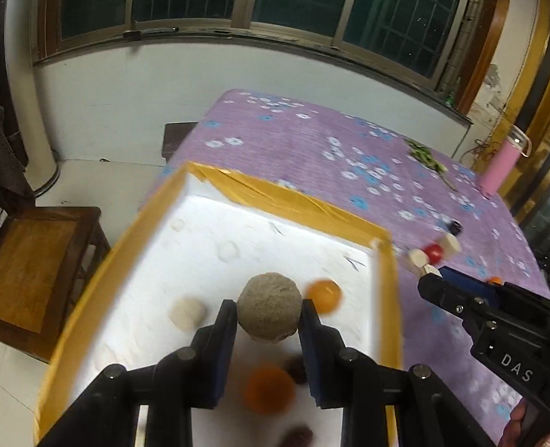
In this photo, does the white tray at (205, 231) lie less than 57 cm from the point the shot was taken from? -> Yes
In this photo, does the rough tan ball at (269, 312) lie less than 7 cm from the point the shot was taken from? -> No
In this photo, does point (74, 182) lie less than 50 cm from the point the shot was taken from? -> No
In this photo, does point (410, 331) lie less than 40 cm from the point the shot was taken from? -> Yes
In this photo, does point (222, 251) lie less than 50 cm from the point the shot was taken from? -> Yes
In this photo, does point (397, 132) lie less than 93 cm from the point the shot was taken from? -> No
